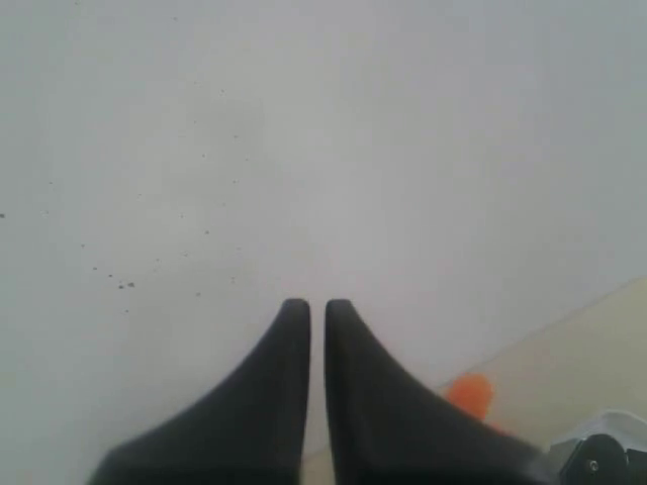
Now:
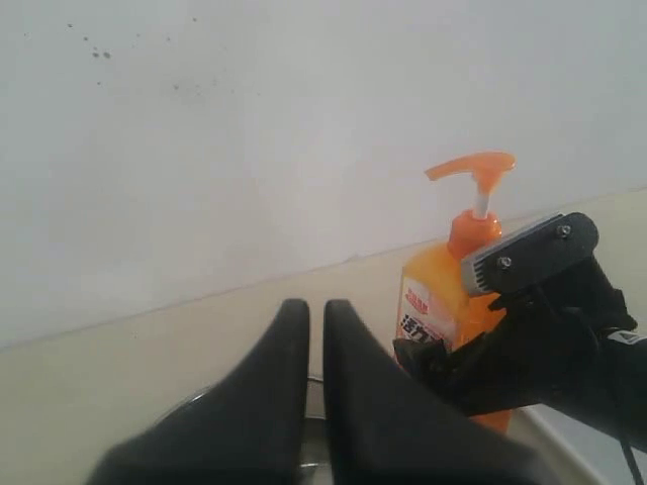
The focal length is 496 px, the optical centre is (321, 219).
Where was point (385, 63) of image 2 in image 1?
[388, 228]
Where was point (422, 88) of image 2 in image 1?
[427, 241]
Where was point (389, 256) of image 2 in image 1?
hidden
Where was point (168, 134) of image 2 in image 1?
[198, 343]
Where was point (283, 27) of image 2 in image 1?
[289, 223]
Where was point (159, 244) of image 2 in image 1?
hidden
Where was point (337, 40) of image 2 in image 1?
[339, 221]
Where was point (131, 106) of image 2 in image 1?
[162, 327]
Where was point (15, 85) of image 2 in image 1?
[54, 337]
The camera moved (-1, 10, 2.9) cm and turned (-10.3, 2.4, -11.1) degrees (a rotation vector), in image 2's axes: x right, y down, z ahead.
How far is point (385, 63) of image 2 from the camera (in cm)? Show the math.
Same point in image 1: (388, 228)
Lens distortion: small
With the camera's turn undone = (388, 228) rotated by (10.3, -2.4, 11.1) degrees = (373, 150)
Parallax in y = 150 - 63 = 87 px
Pixels from centre = 150 - 219 = -69 px
Depth = (focal length * move down - pixels from centre * move ahead) / parallax = (496 * 10 - (-69) * 2.9) / 87 = (4960 - (-200.1)) / 87 = 5160.1 / 87 = 59.3 cm
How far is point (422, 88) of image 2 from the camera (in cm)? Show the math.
Same point in image 1: (427, 241)
Lens distortion: small
With the camera's turn undone = (427, 241) rotated by (10.3, -2.4, 11.1) degrees = (408, 170)
Parallax in y = 170 - 88 = 82 px
Pixels from centre = 170 - 219 = -49 px
Depth = (focal length * move down - pixels from centre * move ahead) / parallax = (496 * 10 - (-49) * 2.9) / 82 = (4960 - (-142.1)) / 82 = 5102.1 / 82 = 62.2 cm
